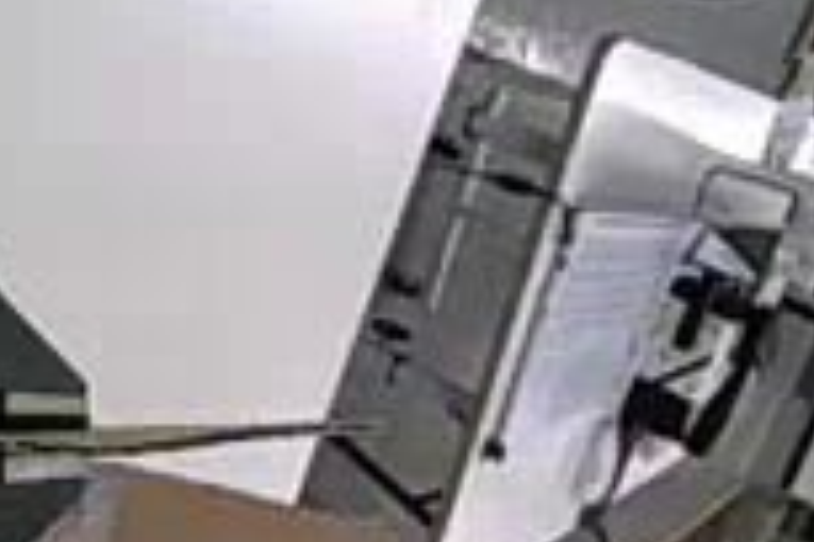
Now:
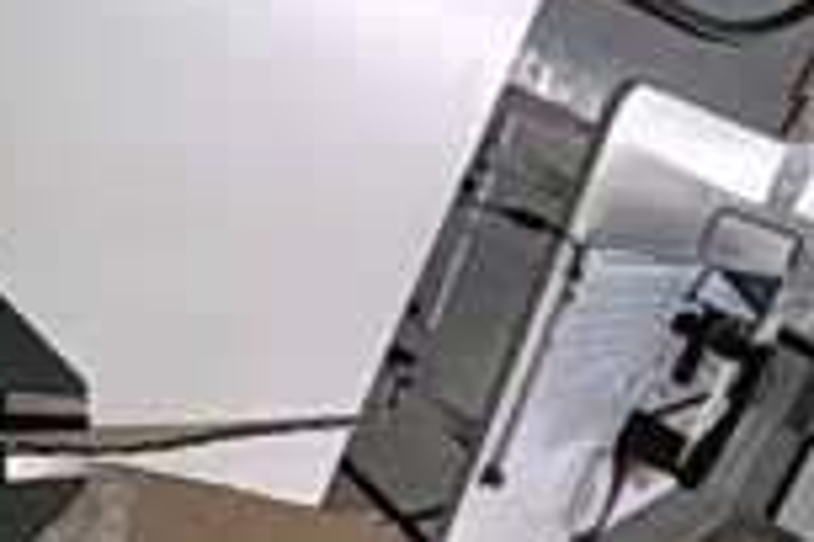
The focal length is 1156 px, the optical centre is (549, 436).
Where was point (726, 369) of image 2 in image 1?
[727, 331]
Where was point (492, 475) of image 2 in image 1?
[493, 449]
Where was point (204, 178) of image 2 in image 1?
[149, 126]
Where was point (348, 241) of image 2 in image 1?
[313, 196]
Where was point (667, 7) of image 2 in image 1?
out of view
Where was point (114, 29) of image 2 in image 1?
out of view
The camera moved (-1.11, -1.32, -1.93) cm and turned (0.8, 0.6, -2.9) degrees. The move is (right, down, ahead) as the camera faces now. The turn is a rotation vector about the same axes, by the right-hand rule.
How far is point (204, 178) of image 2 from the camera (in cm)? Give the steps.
In image 1: (149, 126)
Lens distortion: small
With the camera's turn undone = (149, 126) rotated by (-0.8, -0.6, 2.9) degrees = (153, 122)
Shift in y = 122 - 178 = -56 px
Pixels from centre = 122 - 436 = -314 px
Depth = (focal length · move down - pixels from centre · move ahead) / shift = (1156 · (-1.32) - (-314) · (-1.93)) / (-56) = (-1525.92 - 606.02) / (-56) = -2131.94 / (-56) = 38.1 cm
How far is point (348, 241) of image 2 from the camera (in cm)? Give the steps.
In image 1: (313, 196)
Lens distortion: small
With the camera's turn undone = (313, 196) rotated by (-0.8, -0.6, 2.9) degrees = (313, 200)
Shift in y = 200 - 241 = -41 px
Pixels from centre = 200 - 436 = -236 px
Depth = (focal length · move down - pixels from centre · move ahead) / shift = (1156 · (-1.32) - (-236) · (-1.93)) / (-41) = (-1525.92 - 455.48) / (-41) = -1981.4 / (-41) = 48.3 cm
